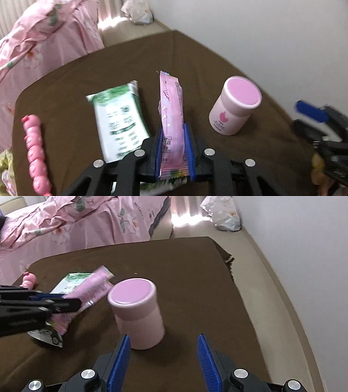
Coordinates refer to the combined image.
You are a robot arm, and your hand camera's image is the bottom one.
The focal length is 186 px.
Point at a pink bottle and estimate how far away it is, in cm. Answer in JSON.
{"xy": [138, 313], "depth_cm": 17.8}
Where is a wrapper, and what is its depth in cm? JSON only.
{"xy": [94, 290], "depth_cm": 24.9}
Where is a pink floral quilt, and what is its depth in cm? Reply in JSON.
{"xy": [91, 217], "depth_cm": 53.9}
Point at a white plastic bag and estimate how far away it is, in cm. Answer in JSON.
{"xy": [222, 209], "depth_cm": 160.1}
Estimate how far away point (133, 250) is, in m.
0.442
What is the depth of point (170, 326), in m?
0.232
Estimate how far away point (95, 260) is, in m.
0.424
